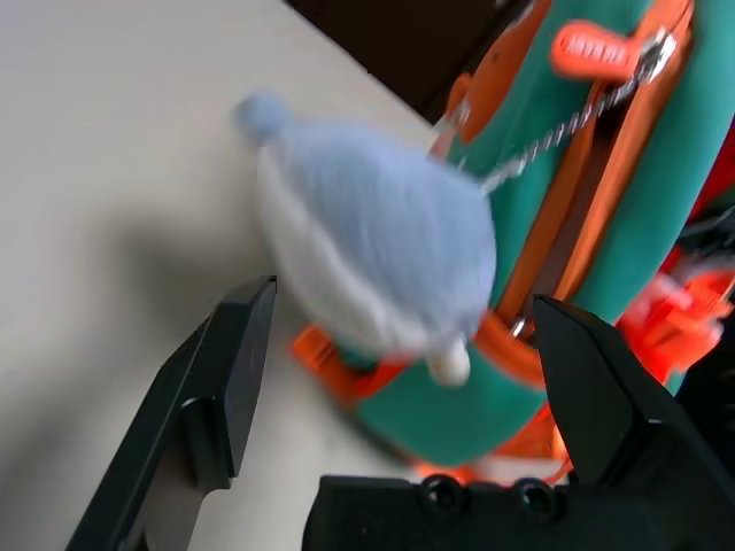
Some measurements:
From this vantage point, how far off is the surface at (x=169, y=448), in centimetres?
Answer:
Approximately 6.9cm
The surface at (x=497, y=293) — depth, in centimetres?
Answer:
Approximately 17.5cm
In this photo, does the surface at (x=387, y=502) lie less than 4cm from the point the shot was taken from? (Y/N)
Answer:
N
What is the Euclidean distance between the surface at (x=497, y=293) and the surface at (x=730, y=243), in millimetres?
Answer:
Approximately 120mm
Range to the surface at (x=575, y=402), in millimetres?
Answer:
Approximately 100mm
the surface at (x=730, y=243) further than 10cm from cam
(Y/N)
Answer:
Y
